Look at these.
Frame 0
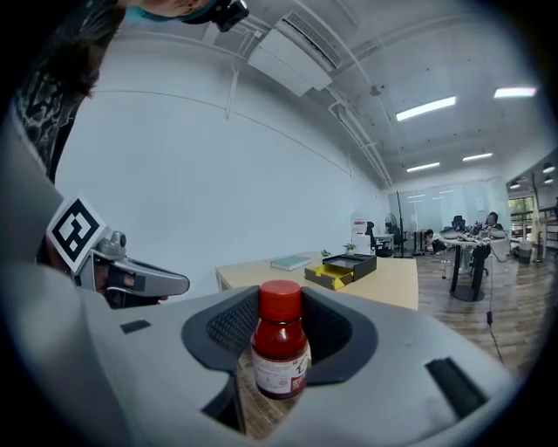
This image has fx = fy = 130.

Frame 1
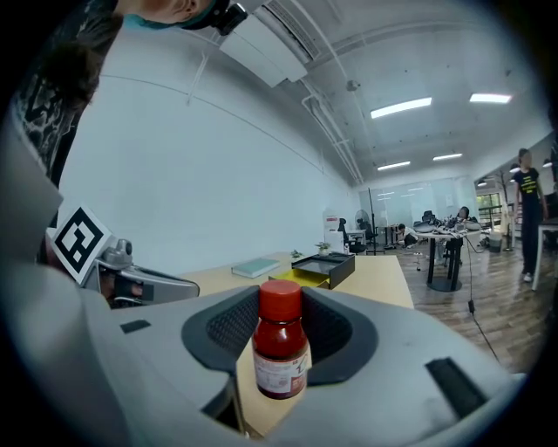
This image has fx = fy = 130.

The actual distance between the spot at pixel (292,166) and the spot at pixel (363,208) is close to 465.1 centimetres.
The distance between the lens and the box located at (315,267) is 55.0 centimetres.
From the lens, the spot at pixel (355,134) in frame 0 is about 214.7 centimetres away.
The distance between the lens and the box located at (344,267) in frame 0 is 58.1 centimetres.
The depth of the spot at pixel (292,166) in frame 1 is 185.7 centimetres.
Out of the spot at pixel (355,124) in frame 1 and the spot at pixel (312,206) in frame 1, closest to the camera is the spot at pixel (312,206) in frame 1.
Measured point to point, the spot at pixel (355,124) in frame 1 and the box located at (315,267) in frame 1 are 444.1 centimetres apart.
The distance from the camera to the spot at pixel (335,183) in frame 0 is 216.2 centimetres.
